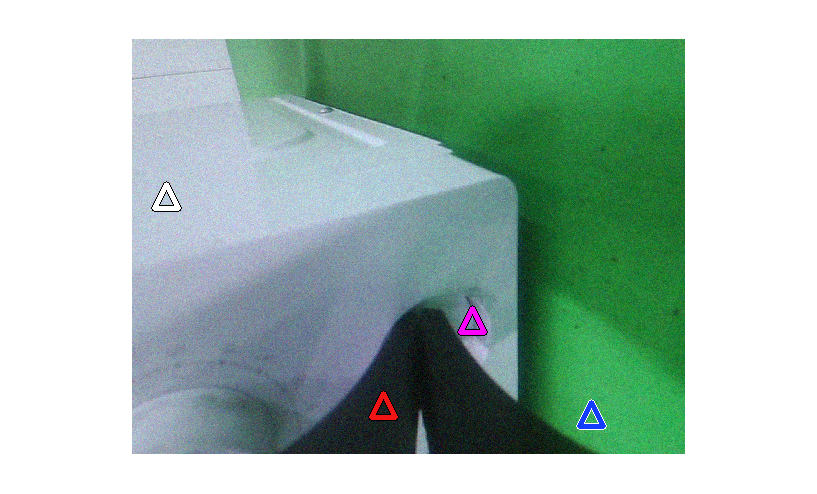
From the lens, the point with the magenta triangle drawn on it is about 119 millimetres away.
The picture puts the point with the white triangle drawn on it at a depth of 114 millimetres.
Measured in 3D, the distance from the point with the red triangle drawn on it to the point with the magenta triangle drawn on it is 50 millimetres.
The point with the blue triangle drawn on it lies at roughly 131 millimetres from the camera.
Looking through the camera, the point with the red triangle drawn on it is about 74 millimetres away.
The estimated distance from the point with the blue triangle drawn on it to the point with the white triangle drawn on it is 136 millimetres.
